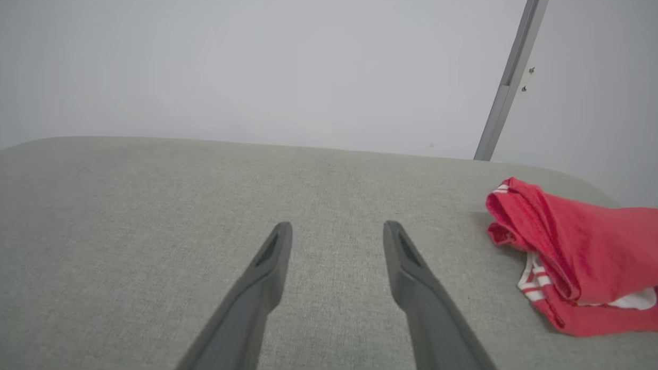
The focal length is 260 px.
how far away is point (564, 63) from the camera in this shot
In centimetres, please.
53.0
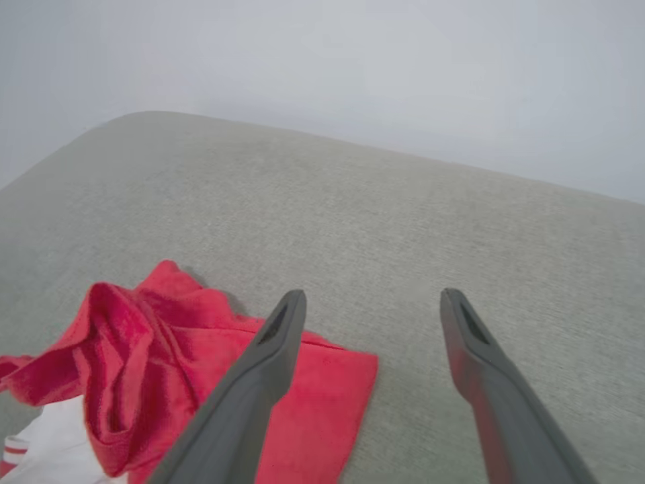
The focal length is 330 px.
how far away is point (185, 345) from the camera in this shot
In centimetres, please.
22.2
